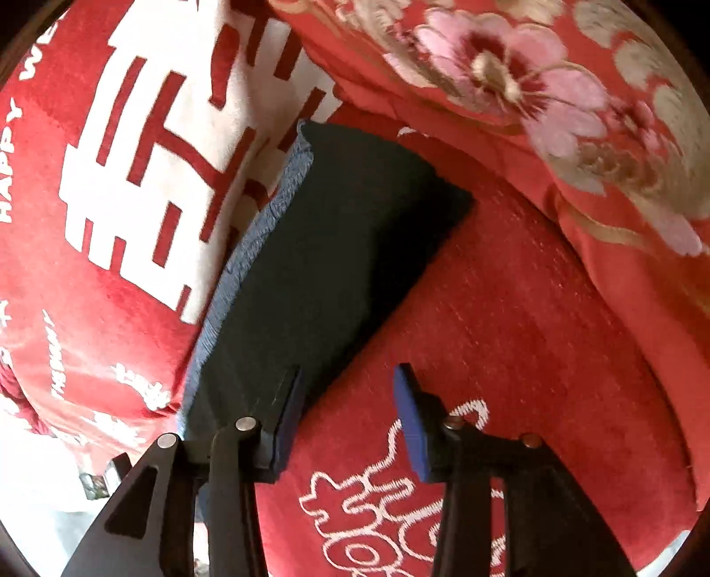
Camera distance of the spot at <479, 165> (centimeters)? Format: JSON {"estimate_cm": 11.3}
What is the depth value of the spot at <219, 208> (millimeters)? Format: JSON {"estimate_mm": 221}
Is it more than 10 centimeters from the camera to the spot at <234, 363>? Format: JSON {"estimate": true}
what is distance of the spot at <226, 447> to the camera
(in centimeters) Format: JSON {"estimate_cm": 6.4}
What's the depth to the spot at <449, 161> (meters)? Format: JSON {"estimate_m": 0.125}
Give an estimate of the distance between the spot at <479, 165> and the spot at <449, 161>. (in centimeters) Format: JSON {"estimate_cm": 1.8}
